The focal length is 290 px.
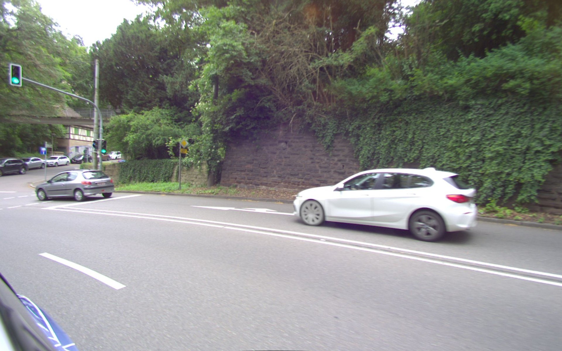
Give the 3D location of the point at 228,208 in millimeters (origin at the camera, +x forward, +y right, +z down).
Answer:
(10584, -1758, 1190)

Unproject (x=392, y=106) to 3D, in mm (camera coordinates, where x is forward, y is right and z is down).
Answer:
(10817, 4293, -2470)

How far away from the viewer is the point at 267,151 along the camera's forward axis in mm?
14362

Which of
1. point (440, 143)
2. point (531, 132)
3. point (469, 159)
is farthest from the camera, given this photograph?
point (440, 143)

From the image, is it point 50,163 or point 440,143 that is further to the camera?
point 50,163

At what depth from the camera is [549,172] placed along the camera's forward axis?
7910 millimetres

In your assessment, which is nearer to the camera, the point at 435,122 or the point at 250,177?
the point at 435,122

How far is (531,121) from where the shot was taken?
8113 millimetres

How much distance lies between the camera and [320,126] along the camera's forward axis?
12852 millimetres

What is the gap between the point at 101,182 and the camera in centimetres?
1313

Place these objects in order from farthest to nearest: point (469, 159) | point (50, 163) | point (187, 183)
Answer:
point (50, 163) > point (187, 183) > point (469, 159)

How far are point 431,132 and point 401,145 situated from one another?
1043 millimetres

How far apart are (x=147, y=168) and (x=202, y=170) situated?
199 inches

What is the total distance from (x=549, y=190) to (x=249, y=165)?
36.8 feet

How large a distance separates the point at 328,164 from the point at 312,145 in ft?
4.01

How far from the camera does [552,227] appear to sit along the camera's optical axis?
23.2 feet

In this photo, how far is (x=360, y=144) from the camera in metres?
11.6

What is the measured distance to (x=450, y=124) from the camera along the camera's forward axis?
958 cm

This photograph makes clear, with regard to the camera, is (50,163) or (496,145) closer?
(496,145)

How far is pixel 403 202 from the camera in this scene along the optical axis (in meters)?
6.10

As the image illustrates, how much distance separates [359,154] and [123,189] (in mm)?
11107

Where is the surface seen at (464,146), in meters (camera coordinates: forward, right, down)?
(9.25, 5.97, -0.87)

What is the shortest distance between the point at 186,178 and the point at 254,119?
20.7 ft
